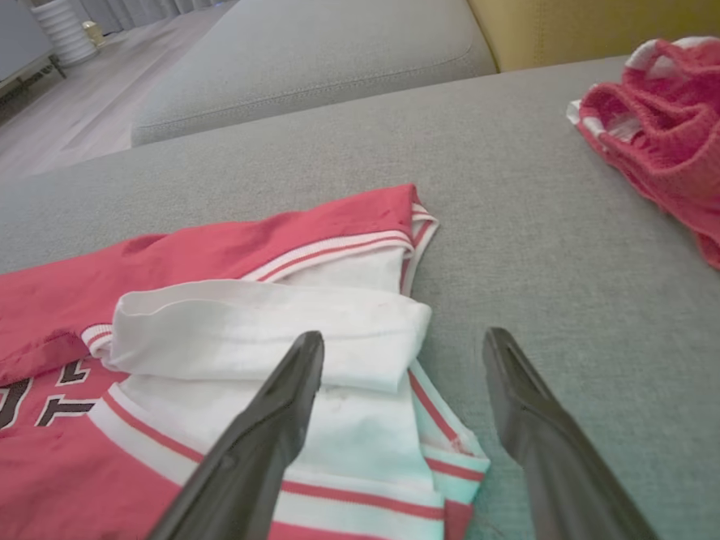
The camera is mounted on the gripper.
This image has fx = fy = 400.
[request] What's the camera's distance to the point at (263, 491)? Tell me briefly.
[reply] Roughly 6.8 cm.
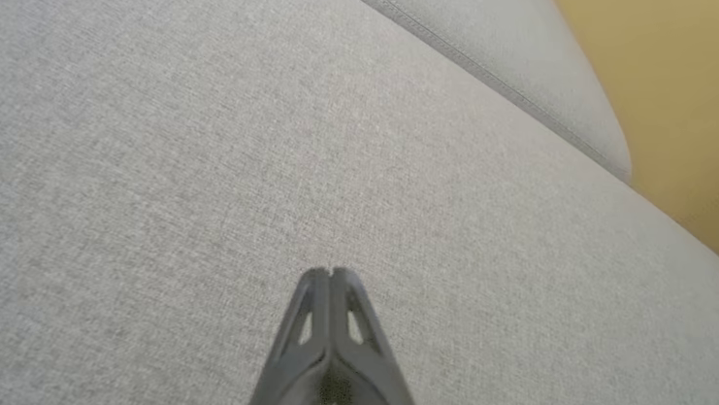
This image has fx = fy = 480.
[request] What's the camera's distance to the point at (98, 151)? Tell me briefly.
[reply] Roughly 16.4 cm.
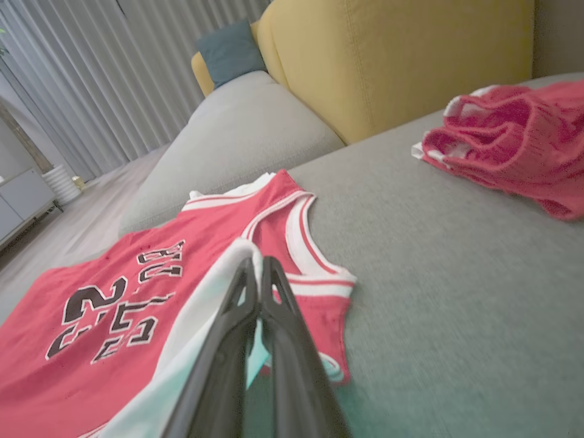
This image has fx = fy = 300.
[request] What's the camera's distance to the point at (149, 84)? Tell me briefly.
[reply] Roughly 331.9 cm.
